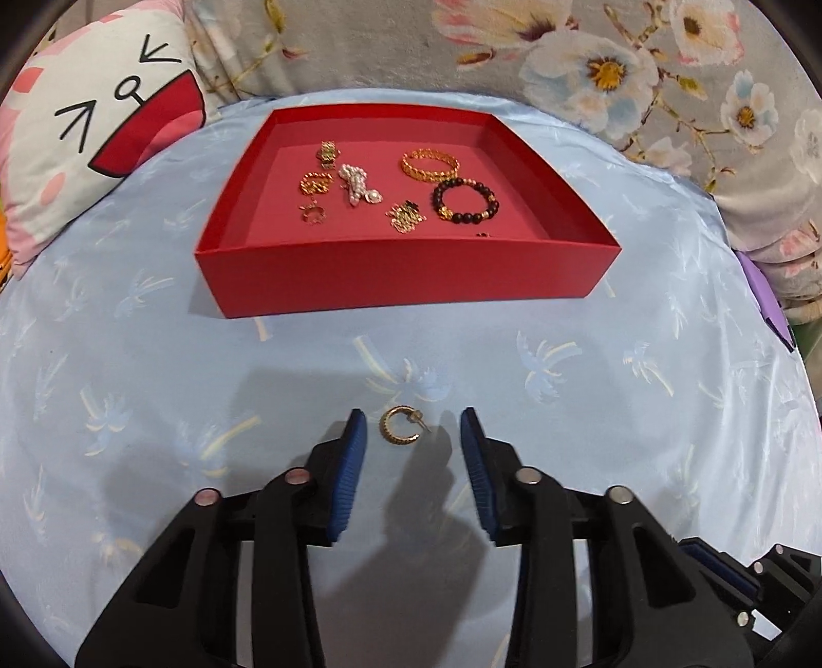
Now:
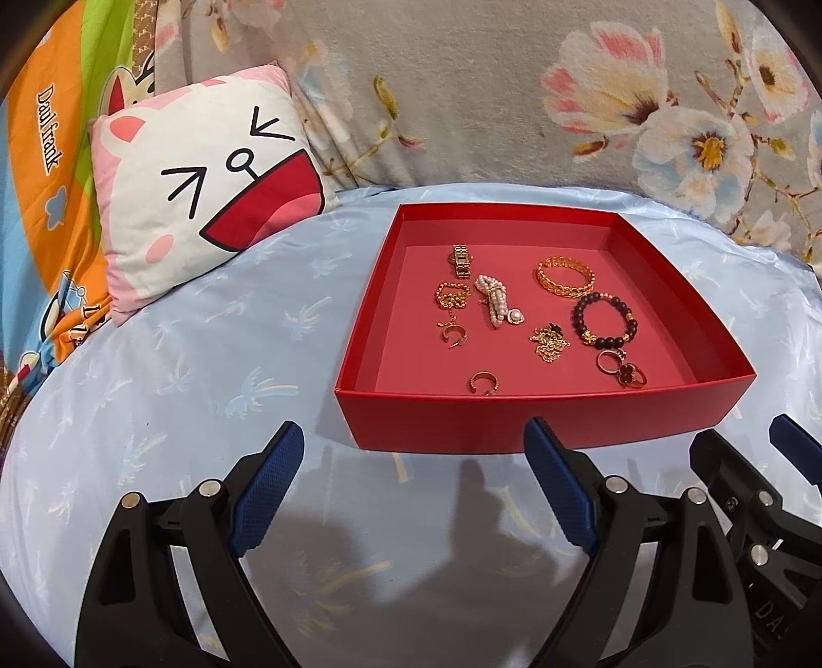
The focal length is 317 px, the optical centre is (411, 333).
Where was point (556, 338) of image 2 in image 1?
[411, 213]
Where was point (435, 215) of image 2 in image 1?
[307, 116]
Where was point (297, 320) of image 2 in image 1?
[175, 223]
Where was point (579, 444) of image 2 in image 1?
[430, 298]
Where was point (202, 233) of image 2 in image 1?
[90, 164]
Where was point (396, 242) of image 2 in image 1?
[267, 141]
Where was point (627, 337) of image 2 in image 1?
[486, 214]
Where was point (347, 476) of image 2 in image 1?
[216, 344]
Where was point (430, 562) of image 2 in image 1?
[294, 412]
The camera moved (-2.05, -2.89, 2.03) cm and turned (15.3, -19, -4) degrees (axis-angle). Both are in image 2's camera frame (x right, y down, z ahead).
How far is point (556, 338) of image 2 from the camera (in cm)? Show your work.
In image 1: (411, 213)
Lens distortion: too large to triangulate
Depth ~ 20.7 cm
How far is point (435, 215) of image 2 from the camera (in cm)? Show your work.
In image 1: (307, 116)
Lens distortion: too large to triangulate
Depth ~ 30.5 cm
